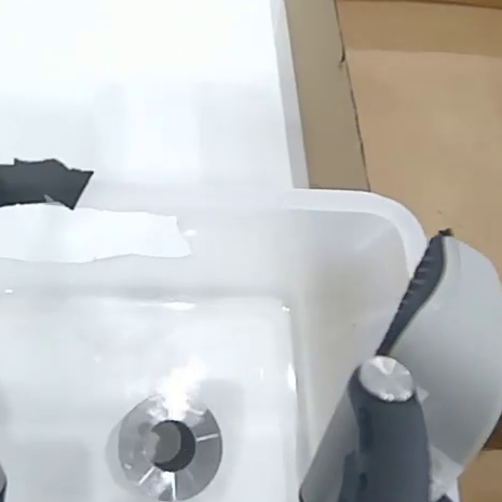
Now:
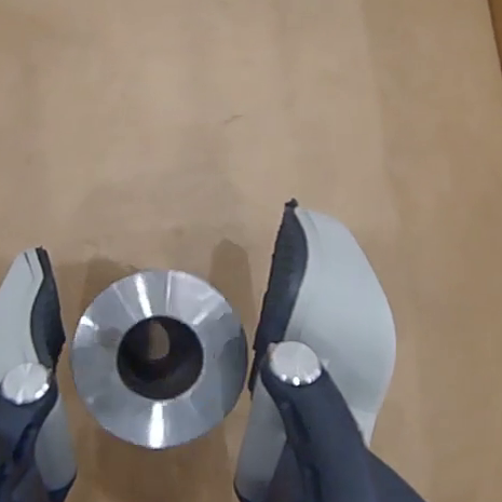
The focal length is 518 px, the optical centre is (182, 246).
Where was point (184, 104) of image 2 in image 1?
[456, 136]
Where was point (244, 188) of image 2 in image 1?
[489, 180]
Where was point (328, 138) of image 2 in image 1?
out of view
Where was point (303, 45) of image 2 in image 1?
out of view
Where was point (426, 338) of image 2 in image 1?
out of view
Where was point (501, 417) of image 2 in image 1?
out of view
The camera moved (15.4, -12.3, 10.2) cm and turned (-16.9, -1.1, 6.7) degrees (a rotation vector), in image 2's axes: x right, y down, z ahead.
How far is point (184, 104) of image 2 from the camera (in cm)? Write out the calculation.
Same point in image 1: (456, 136)
Lens distortion: too large to triangulate
Depth ≈ 15.9 cm
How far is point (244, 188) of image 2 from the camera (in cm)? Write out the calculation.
Same point in image 1: (489, 180)
Lens distortion: too large to triangulate
Depth ≈ 15.9 cm
